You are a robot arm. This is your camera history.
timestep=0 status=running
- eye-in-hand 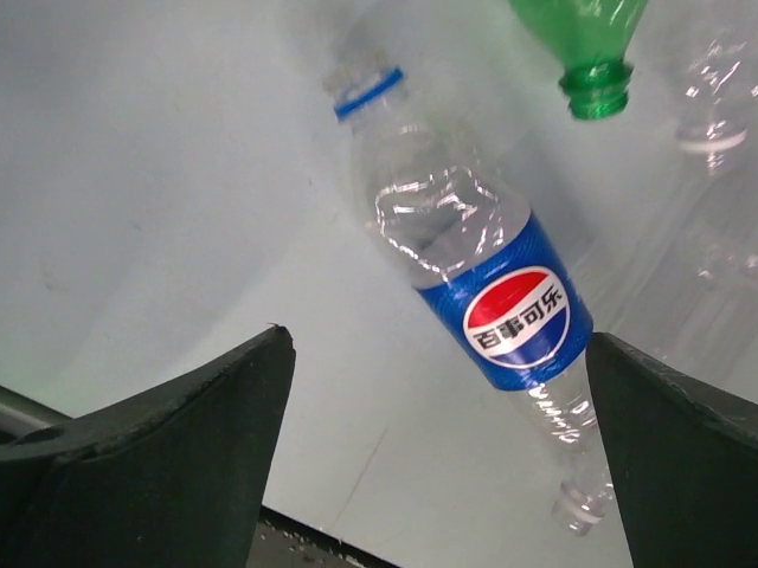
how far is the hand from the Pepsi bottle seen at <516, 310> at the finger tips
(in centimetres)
The Pepsi bottle seen at <516, 310> sits 8.5 cm from the gripper's fingertips.
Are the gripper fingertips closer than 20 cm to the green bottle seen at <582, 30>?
yes
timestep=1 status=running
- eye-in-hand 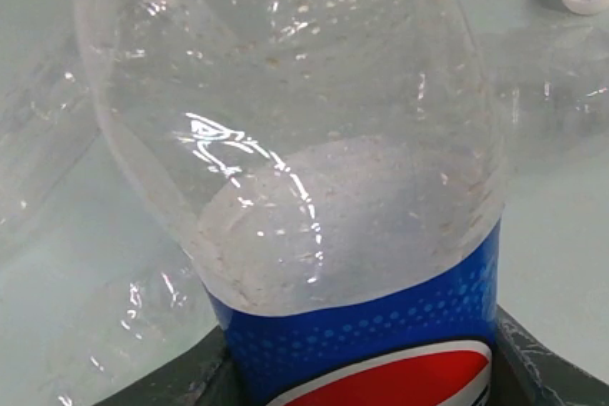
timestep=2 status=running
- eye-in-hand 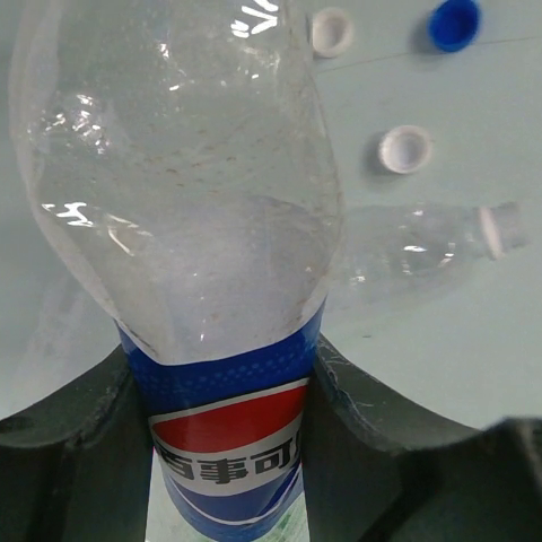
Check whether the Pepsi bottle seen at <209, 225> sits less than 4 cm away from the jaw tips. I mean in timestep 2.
no
